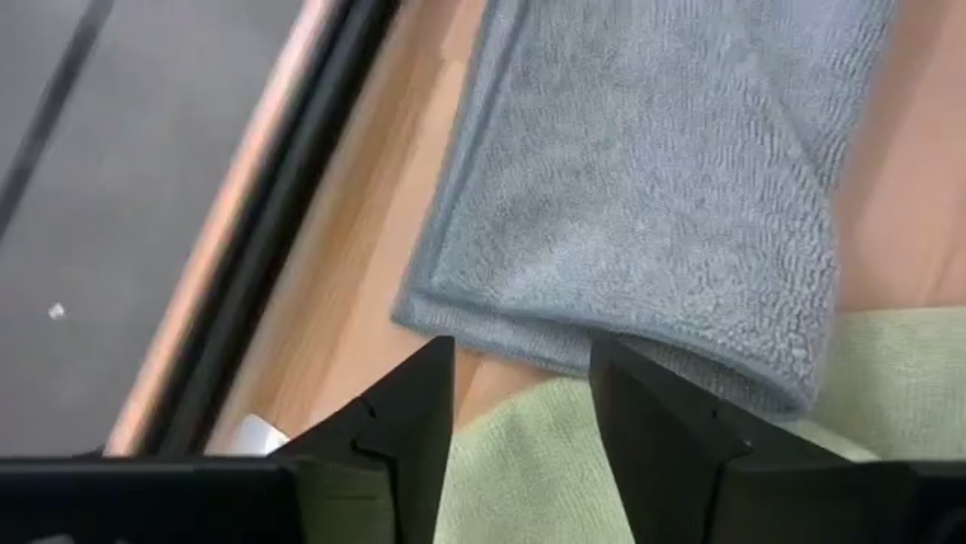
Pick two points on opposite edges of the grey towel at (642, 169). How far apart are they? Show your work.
Physical size: about 13.7 cm
Opposite edges: (458, 132), (829, 208)
Size in pixels = sqrt((829 - 458)^2 + (208 - 132)^2) = 379 px
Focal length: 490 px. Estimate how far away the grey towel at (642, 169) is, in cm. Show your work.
Distance from the camera = focal length * physical size / size in pixels = 490 * 13.7 / 379 = 17.7 cm
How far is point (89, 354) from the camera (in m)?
1.19
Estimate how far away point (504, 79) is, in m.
0.20
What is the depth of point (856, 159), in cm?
18.0
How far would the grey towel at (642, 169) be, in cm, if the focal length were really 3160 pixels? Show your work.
Distance from the camera = focal length * physical size / size in pixels = 3160 * 13.7 / 379 = 114.2 cm
